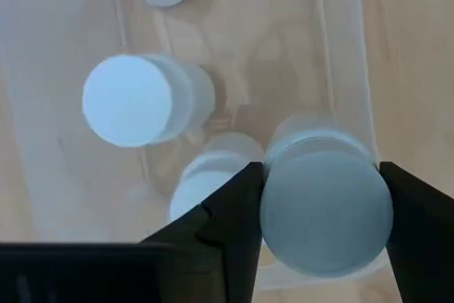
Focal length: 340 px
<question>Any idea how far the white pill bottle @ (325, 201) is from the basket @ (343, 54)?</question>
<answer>Roughly 13.9 cm</answer>
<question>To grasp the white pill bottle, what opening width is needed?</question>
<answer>Roughly 3.4 cm</answer>
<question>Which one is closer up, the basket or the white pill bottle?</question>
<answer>The white pill bottle</answer>
